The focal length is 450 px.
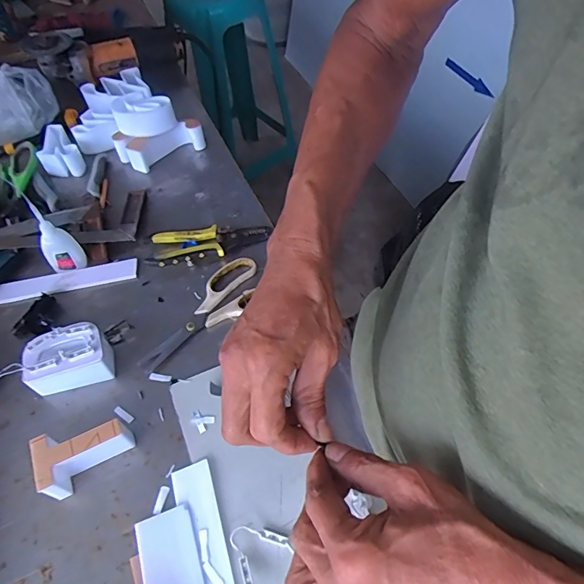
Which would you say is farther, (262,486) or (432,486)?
(262,486)

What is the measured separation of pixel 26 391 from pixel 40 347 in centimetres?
6.0

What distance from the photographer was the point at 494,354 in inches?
9.45

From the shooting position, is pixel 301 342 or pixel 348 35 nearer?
pixel 301 342

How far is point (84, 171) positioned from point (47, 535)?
0.54m

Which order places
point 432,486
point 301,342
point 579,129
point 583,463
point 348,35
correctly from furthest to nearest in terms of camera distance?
1. point 348,35
2. point 301,342
3. point 432,486
4. point 583,463
5. point 579,129

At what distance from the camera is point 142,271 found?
1.958 feet

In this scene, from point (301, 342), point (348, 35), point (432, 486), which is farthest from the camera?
point (348, 35)

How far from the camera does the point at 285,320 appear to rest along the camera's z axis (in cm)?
27.3

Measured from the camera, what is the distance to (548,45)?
0.650ft

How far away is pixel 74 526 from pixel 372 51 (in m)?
0.50

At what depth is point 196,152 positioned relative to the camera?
2.482 feet

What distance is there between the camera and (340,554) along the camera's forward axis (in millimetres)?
217

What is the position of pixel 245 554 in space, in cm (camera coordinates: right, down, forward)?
(-4.1, 23.0, 39.5)

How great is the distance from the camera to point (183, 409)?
0.48m

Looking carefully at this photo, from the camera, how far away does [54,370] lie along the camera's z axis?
0.47m

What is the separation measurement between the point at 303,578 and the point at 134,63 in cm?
91.8

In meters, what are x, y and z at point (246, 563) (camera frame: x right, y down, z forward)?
(-0.040, 0.236, 0.390)

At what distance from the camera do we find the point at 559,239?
0.21 meters

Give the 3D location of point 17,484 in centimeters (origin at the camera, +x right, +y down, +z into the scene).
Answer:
(-27.5, 19.3, 45.0)

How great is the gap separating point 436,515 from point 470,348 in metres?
0.09

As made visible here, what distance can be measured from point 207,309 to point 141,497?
0.22 m

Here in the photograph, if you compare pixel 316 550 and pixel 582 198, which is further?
pixel 316 550
